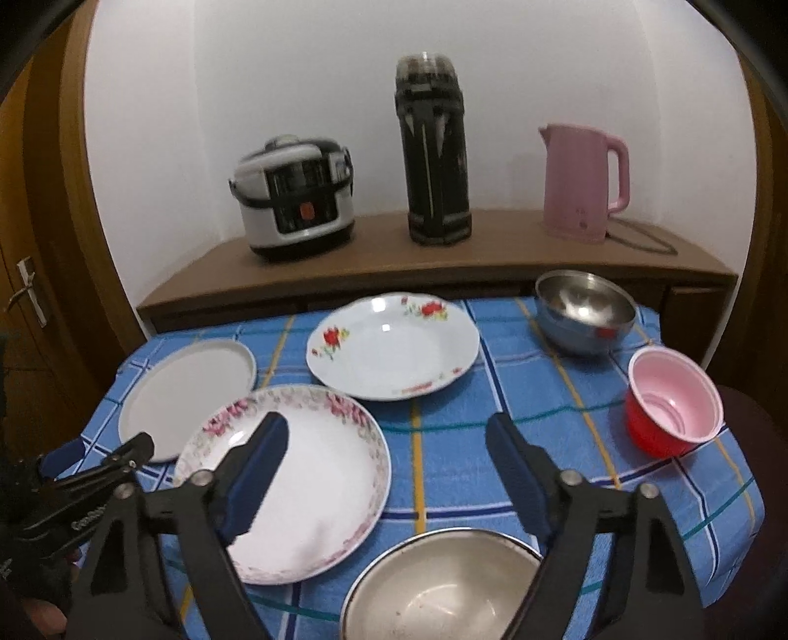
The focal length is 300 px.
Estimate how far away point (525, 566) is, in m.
0.11
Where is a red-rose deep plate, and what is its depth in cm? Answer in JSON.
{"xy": [394, 344], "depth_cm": 33.7}
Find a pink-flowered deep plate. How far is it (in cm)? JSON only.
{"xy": [315, 487], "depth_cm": 20.2}
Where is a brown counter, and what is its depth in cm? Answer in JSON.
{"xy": [394, 266], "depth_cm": 42.0}
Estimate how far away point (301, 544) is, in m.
0.16
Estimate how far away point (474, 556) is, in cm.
12.6
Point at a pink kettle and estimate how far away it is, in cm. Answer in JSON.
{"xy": [581, 181], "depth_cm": 41.2}
